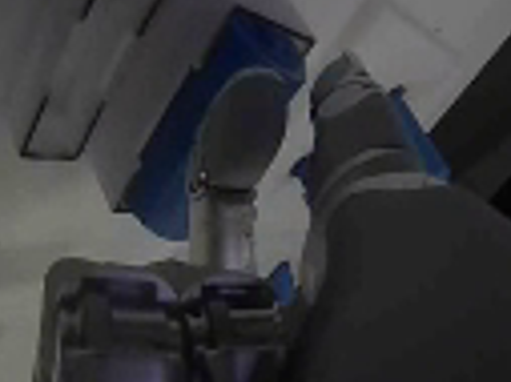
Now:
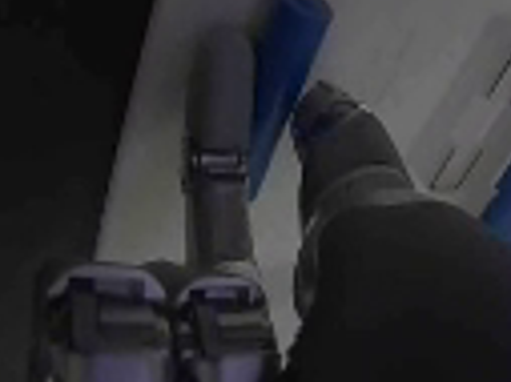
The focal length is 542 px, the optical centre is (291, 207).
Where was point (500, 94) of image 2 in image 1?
[114, 26]
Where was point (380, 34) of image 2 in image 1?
out of view
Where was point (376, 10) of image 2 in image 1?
out of view
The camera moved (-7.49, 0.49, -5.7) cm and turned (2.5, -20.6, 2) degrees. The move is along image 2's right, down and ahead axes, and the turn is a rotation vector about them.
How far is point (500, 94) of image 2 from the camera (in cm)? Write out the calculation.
Match in image 1: (114, 26)
Lens distortion: too large to triangulate
Depth by eye ≈ 19.0 cm
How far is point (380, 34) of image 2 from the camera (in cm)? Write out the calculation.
Match in image 1: out of view, so can't triangulate
Depth by eye ≈ 16.0 cm
